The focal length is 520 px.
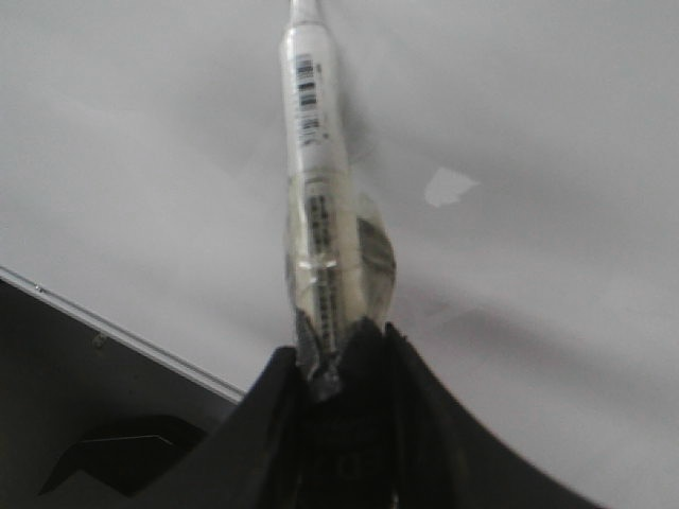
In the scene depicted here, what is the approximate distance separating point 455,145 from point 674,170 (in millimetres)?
59

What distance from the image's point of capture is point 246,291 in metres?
0.264

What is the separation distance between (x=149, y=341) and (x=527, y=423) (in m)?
0.241

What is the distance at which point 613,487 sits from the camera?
23.5 cm

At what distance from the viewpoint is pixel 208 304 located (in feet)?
0.946

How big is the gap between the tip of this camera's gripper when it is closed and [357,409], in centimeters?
3.1

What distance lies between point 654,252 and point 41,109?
0.825ft

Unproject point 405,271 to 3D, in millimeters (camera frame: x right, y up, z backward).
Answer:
(28, -12, -212)

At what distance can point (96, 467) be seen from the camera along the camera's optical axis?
878mm

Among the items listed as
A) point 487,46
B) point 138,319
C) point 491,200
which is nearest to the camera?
point 487,46

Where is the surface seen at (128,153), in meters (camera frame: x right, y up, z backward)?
(-0.092, 0.040, -0.233)

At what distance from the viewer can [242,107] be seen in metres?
0.190

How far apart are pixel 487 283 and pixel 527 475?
0.431 feet

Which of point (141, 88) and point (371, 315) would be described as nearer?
point (371, 315)

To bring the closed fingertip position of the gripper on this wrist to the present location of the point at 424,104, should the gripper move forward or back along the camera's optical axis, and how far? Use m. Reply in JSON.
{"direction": "forward", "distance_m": 0.044}

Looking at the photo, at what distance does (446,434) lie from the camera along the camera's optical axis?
0.246 ft

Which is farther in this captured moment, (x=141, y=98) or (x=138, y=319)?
(x=138, y=319)

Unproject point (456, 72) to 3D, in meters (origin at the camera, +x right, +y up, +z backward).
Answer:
(0.034, 0.048, -0.149)

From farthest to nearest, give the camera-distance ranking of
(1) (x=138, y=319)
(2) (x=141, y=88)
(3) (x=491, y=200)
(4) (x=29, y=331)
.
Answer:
1. (4) (x=29, y=331)
2. (1) (x=138, y=319)
3. (2) (x=141, y=88)
4. (3) (x=491, y=200)

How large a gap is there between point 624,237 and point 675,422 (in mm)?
87

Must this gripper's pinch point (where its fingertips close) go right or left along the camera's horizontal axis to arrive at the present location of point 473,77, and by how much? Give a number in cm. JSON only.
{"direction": "right", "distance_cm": 3.6}

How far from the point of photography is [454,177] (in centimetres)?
17.4

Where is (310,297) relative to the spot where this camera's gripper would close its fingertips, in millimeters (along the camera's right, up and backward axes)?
(-9, 19, -2)

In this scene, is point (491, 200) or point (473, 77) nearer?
point (473, 77)

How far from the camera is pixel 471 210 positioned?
0.180m

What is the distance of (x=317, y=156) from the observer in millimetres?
168

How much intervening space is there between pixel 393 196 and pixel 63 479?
88.2cm
